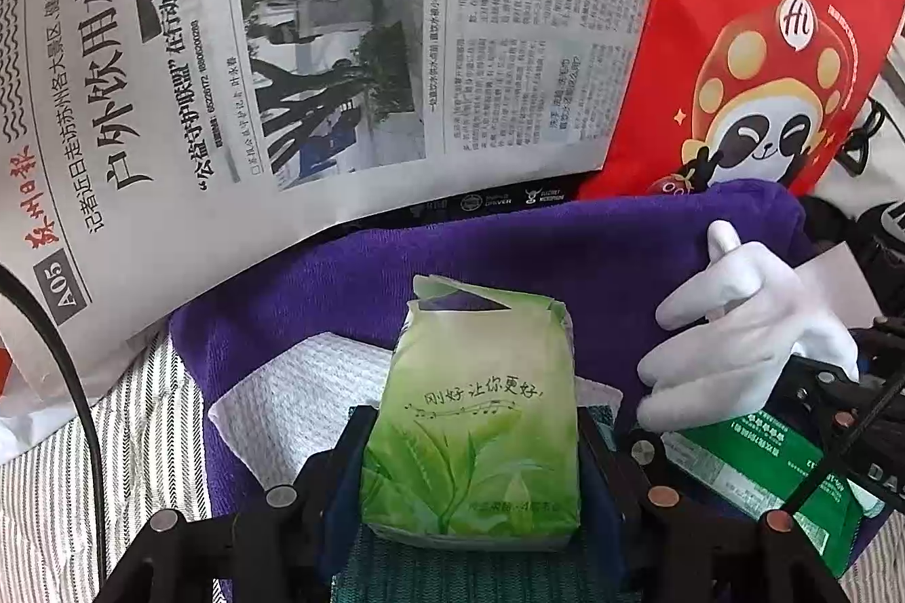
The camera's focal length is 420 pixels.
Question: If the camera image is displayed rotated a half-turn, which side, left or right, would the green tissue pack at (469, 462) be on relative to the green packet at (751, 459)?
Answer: right

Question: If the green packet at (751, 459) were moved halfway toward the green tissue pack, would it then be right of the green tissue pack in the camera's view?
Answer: yes

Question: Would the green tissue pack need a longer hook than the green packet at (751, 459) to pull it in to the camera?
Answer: no

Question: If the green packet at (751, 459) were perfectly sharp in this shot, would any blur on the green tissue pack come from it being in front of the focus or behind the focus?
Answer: in front of the focus

